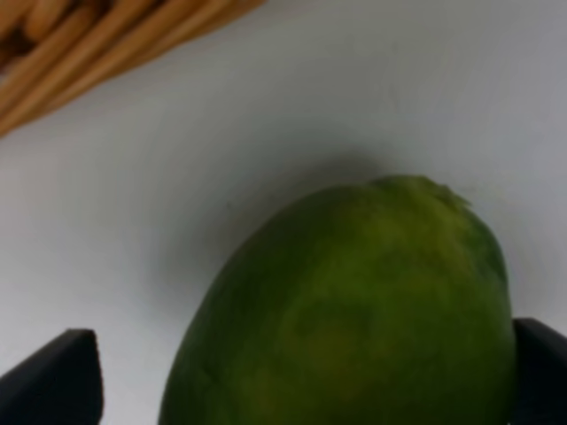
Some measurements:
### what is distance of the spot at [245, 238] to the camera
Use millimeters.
145 mm

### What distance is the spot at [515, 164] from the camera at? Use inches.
5.4 in

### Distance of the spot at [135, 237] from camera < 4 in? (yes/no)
no

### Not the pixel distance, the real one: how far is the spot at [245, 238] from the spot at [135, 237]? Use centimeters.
3.1 cm

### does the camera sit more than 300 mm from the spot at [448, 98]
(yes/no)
no

